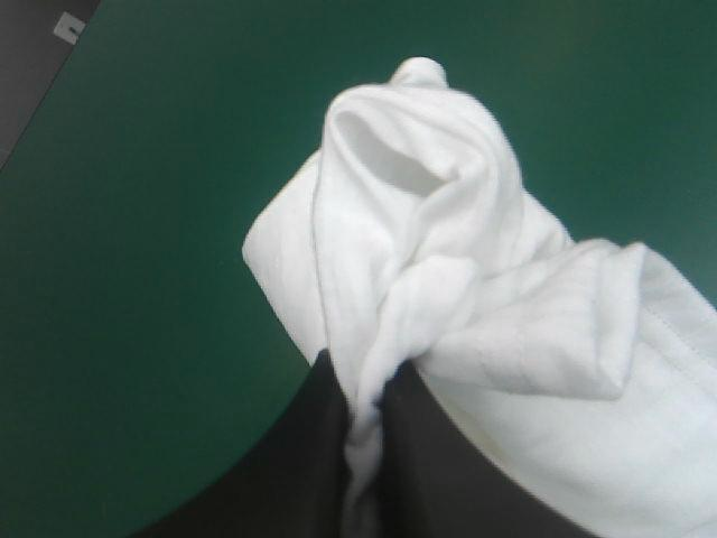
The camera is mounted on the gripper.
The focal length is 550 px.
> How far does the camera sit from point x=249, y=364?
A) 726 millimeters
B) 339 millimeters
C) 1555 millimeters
B
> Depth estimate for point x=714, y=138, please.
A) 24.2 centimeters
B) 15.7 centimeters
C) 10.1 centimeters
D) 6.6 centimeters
A
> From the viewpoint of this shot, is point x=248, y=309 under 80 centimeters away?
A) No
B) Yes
B
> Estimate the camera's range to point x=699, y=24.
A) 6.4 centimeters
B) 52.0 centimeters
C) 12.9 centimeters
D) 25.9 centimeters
D
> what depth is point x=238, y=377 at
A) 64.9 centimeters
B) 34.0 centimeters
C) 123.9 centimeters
B
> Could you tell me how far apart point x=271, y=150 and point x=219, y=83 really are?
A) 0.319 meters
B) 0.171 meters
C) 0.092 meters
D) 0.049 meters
C
